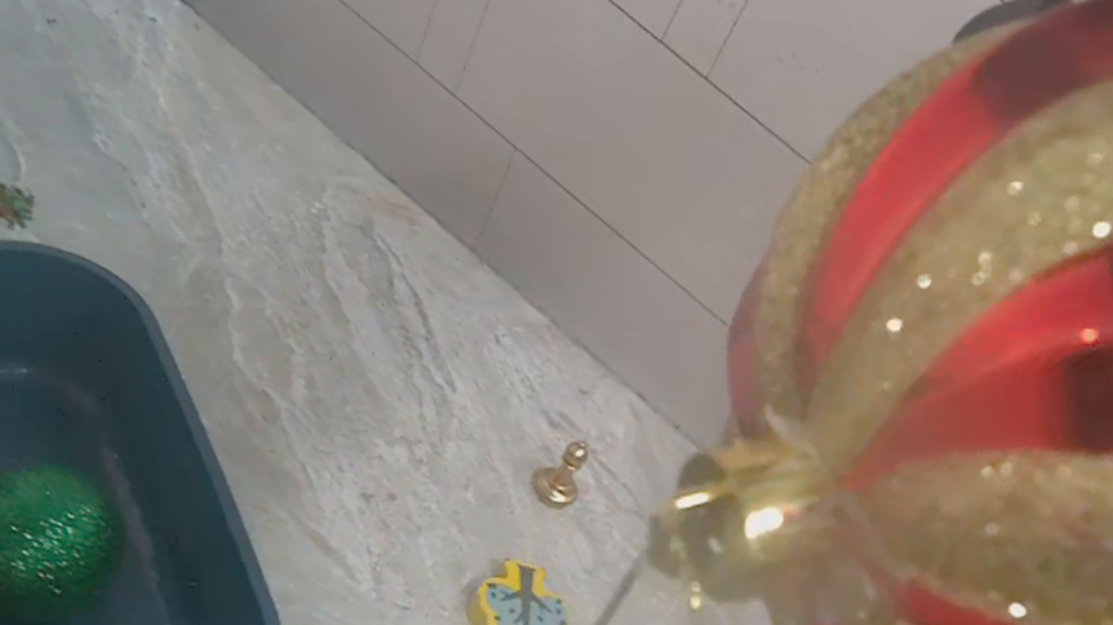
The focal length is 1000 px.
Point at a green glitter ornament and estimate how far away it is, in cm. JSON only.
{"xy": [39, 543], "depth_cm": 37.2}
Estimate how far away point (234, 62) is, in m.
0.70
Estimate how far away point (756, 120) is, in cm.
64.6
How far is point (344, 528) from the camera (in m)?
0.50
